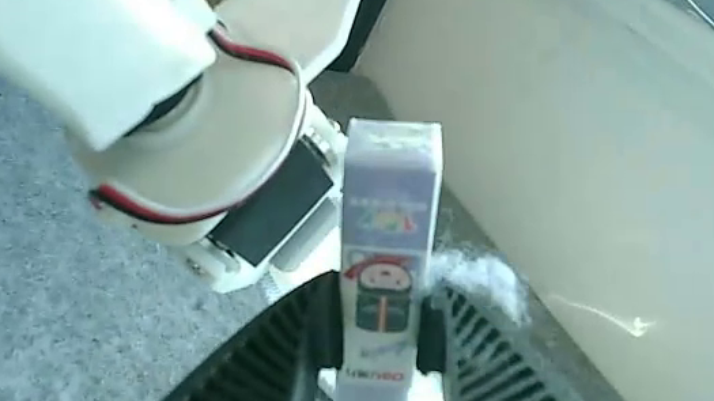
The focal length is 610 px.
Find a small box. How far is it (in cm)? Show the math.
Location: (388, 258)
Endpoints: (341, 263), (427, 268)
Size in pixels = √((427 − 341)² + (268 − 263)²) = 86 px
Physical size ≈ 1.6 cm
Distance from the camera = focal length × physical size / size in pixels = 610 × 1.6 / 86 = 11.3 cm
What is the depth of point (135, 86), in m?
0.107
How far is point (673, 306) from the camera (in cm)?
48.0
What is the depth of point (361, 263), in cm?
11.4
